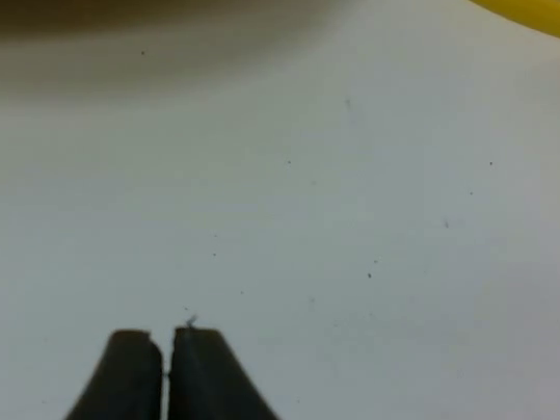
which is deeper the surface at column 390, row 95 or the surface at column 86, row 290 Of the surface at column 390, row 95 and the surface at column 86, row 290, the one with the larger depth is the surface at column 390, row 95.
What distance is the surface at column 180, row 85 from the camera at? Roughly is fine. The depth of the surface at column 180, row 85 is 37cm.
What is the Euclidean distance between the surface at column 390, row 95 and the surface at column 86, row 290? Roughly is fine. Measured in 3D, the distance from the surface at column 390, row 95 to the surface at column 86, row 290 is 15cm.
